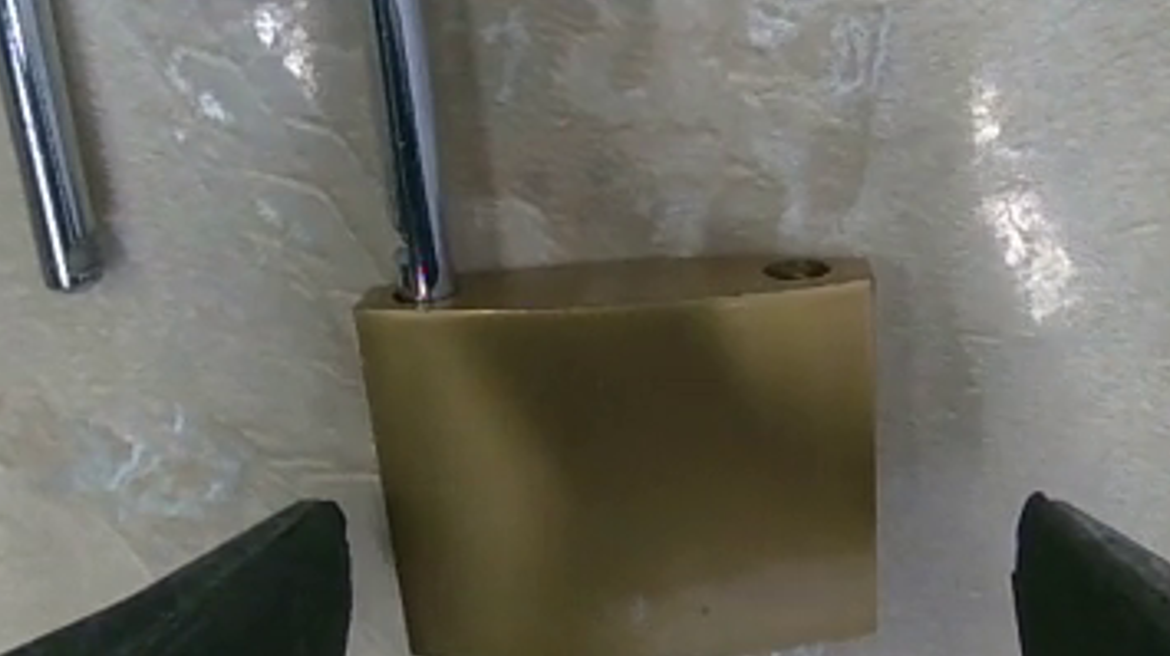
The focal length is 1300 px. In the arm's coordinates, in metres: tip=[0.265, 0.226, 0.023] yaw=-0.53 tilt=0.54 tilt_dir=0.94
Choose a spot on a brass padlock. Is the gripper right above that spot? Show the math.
Brass padlock: pixel (624, 449)
Where the gripper would land: (679, 528)
Gap right in the picture ≈ -0.005 m
Gap up in the picture ≈ 0.011 m
Picture right, in the arm's axes = (cos(yaw), sin(yaw)) = (cos(-0.53), sin(-0.53)) = (0.863, -0.506)
Picture up, in the arm's axes = (-sin(yaw), cos(yaw)) = (0.506, 0.863)
Move = gap right × picture right + gap up × picture up = -0.005 × (0.863, -0.506) + 0.011 × (0.506, 0.863) = (0.001, 0.012) m
New position = tip + move = (0.265, 0.226) + (0.001, 0.012) = (0.266, 0.238) m
Length of the move = √(0.001² + 0.012²) = 0.012 m
Lined up (within 0.02 m)? 0.012 < 0.02, so yes
